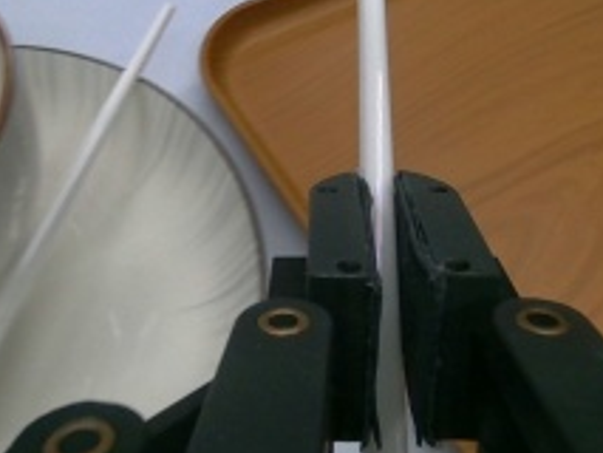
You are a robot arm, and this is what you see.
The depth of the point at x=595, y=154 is 21.0 cm.
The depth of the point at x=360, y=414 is 7.9 cm.
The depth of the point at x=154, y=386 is 16.3 cm.
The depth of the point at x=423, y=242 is 8.5 cm.
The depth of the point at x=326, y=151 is 20.9 cm.
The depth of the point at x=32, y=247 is 18.4 cm.
